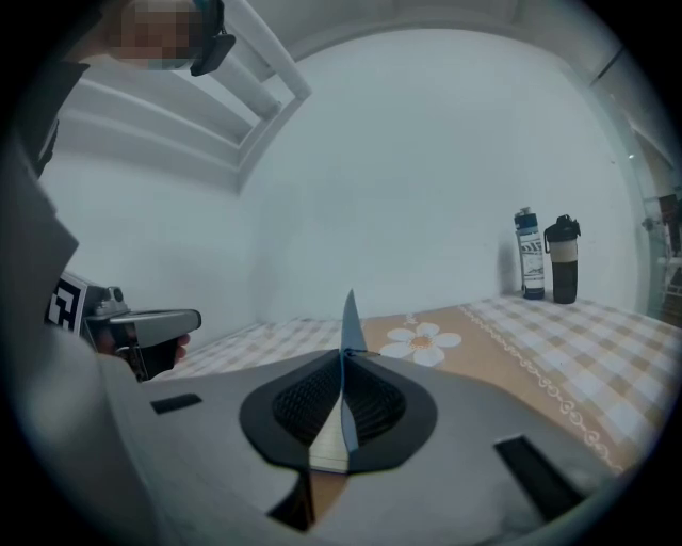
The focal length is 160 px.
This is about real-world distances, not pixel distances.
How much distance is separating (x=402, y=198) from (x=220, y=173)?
89.2 cm

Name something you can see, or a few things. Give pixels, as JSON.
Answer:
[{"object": "blue-capped bottle", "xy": [528, 262]}, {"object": "dark bottle", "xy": [562, 267]}]

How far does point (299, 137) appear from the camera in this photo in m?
0.61

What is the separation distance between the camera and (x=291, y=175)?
2.050 ft

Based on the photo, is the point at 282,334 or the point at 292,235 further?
the point at 292,235

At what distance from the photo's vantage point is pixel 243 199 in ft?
2.38

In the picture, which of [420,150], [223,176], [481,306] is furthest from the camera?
[223,176]

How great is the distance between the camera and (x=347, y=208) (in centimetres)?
55.6

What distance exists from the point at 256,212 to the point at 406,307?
2.525 feet

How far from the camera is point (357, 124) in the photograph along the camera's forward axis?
1.712 ft

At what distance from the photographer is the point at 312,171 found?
1.943 feet

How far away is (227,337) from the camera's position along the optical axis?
21.60 inches

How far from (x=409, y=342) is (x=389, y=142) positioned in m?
0.66

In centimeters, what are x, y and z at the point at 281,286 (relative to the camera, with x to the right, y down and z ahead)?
(-25.7, 7.3, 66.6)

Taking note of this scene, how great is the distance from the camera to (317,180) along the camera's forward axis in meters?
0.59

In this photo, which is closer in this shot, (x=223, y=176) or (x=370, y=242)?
(x=370, y=242)

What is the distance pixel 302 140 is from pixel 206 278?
73.4cm

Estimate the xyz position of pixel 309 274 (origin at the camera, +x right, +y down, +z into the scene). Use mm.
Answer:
(-125, 21, 619)
